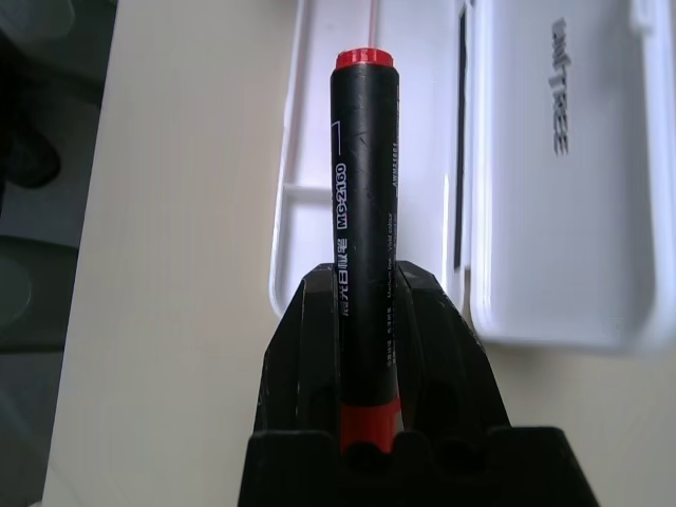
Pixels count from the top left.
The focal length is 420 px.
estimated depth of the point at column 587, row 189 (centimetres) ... 13.6
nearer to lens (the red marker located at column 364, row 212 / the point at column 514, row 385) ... red marker located at column 364, row 212
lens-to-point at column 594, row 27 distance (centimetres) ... 14.3
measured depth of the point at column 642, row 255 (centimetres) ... 11.2
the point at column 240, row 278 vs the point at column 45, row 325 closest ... point at column 240, row 278
